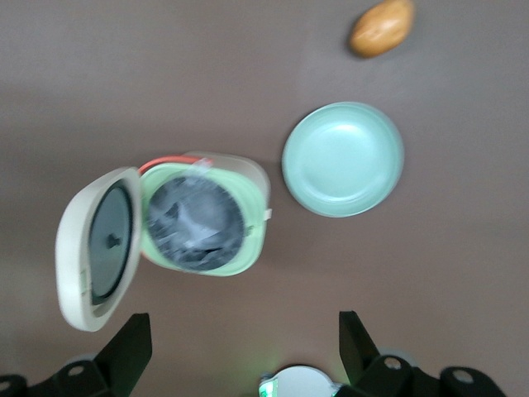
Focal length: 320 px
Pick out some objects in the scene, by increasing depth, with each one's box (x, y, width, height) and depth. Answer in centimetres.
- white round device: [55, 168, 86, 164], 34.6 cm
- brown potato: [350, 0, 64, 58], 45.6 cm
- light blue plate: [283, 103, 120, 115], 56.7 cm

